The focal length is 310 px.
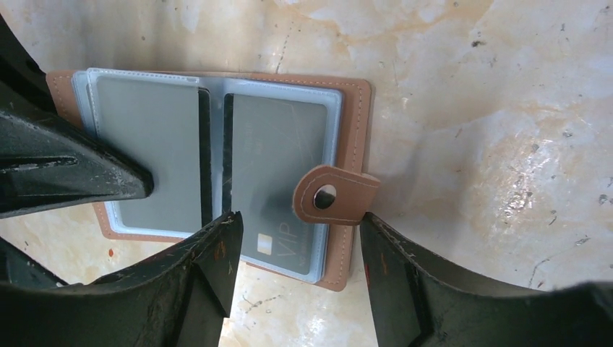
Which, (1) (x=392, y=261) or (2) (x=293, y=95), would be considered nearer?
(1) (x=392, y=261)

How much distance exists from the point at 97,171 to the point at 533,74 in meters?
0.197

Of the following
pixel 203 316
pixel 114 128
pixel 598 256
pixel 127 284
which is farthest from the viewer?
pixel 114 128

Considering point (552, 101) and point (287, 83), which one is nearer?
point (552, 101)

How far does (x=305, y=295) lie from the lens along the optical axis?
0.581ft

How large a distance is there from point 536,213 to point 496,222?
15mm

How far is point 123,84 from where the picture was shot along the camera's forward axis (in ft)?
0.494

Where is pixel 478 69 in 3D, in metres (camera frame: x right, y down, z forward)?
(0.066, -0.041, 0.119)

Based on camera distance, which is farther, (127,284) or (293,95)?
(293,95)

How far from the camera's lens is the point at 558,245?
4.79 inches

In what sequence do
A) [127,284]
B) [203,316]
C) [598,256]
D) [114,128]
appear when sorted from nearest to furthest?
[127,284] → [203,316] → [598,256] → [114,128]

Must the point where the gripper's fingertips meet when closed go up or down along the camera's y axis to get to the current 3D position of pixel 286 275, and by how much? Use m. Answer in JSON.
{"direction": "down", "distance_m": 0.035}

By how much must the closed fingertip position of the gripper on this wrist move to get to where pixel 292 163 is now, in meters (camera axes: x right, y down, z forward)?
(-0.003, -0.027, 0.003)

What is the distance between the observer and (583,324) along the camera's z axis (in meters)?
0.035

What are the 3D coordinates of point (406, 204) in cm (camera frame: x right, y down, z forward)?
(4.5, 1.3, 14.2)

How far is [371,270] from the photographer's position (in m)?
0.126

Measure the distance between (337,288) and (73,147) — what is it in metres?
0.150

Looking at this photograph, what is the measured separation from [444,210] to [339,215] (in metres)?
0.046

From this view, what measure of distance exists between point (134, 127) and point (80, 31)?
97 mm

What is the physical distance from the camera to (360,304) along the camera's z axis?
164 mm

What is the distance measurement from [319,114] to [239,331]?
0.154 meters

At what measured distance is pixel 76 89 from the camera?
151 mm

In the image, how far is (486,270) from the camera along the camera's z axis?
5.31 inches

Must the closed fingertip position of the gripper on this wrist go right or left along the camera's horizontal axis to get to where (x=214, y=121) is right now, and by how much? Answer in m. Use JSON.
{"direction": "left", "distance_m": 0.042}

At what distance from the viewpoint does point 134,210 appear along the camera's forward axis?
0.595ft

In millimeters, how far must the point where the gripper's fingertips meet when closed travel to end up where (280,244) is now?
26

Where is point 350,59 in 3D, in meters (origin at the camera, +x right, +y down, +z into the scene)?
(0.019, -0.051, 0.137)
